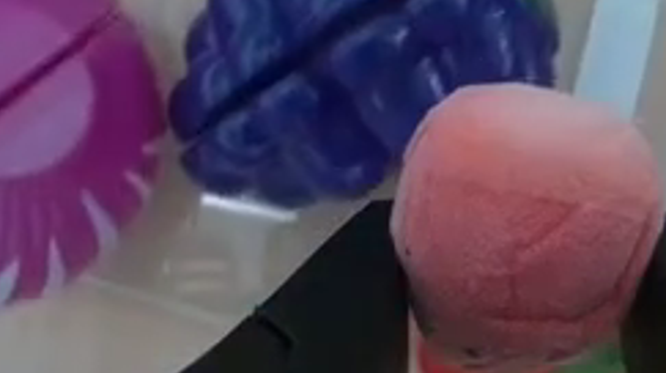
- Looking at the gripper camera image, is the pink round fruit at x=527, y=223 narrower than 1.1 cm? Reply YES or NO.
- NO.
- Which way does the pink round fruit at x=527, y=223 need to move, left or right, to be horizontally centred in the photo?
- Left.
